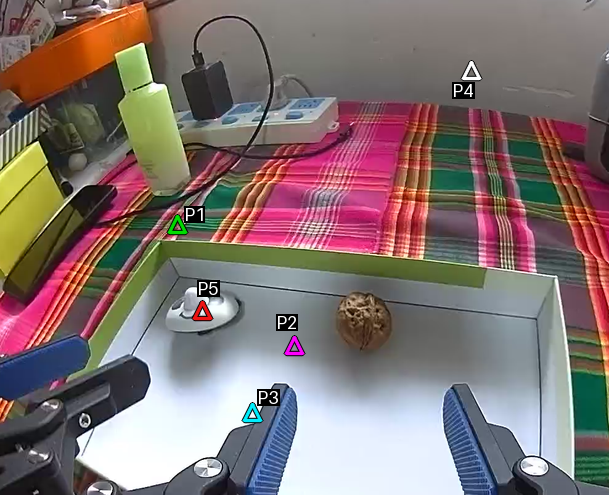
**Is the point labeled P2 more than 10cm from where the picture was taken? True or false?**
True.

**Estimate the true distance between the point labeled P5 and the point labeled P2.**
5.5cm.

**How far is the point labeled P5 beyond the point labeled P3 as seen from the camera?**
3.1cm.

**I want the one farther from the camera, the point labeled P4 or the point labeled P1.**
The point labeled P4.

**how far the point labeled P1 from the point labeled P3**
19.5cm.

